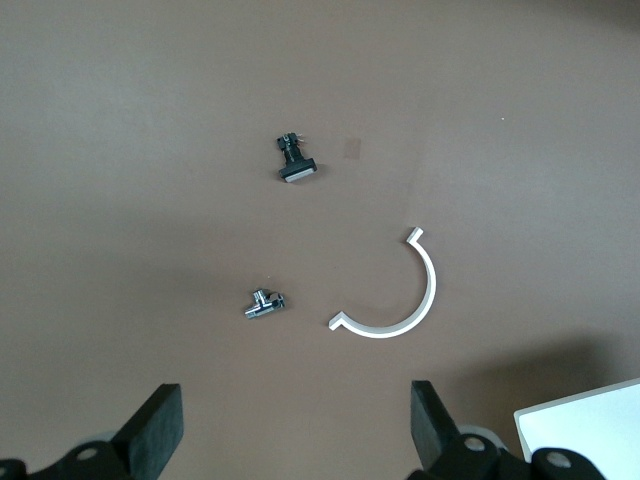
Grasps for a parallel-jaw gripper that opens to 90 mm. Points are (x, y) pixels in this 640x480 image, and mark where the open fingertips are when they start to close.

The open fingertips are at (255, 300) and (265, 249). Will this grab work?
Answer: No

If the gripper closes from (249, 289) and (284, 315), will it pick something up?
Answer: Yes

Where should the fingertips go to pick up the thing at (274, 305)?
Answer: [[245, 293], [282, 315]]

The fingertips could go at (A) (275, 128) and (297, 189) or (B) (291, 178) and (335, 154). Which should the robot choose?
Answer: A

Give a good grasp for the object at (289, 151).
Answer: [[271, 171], [316, 149]]

